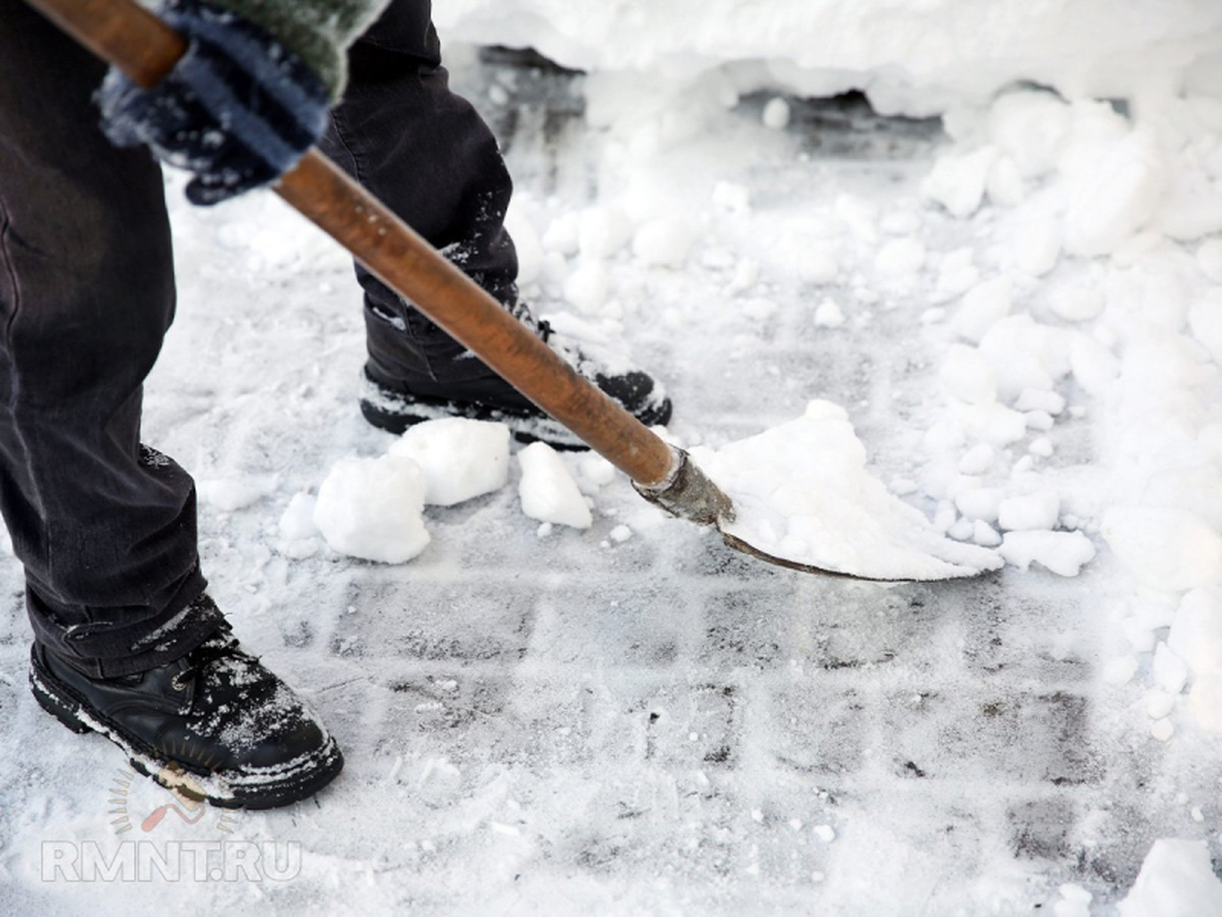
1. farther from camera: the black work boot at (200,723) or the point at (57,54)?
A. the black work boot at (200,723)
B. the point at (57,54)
A.
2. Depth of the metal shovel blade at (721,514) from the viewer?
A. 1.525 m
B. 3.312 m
A.
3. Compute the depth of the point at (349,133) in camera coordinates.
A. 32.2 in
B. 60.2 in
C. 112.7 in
B.
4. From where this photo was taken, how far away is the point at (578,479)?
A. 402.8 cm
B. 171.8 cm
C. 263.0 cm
B.
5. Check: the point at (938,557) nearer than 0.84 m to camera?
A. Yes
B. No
B.
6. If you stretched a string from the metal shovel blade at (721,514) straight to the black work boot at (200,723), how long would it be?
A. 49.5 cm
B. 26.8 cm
A.
